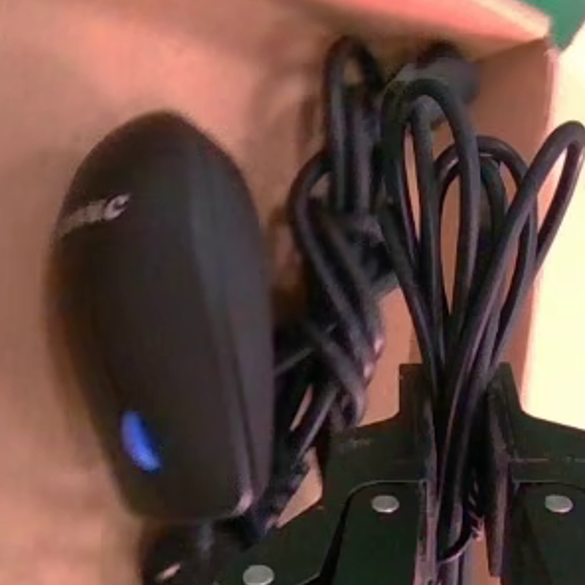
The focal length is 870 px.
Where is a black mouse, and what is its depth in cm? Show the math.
Location: (159, 251)
Opposite edges: (153, 113), (174, 520)
Size in pixels = sqrt((174 - 153)**2 + (520 - 113)**2) = 408 px
Physical size ~ 10.3 cm
Depth = focal length * physical size / size in pixels = 870 * 10.3 / 408 = 22.0 cm
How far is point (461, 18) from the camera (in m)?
0.267
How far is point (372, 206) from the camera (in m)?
0.272
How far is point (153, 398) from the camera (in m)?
0.214
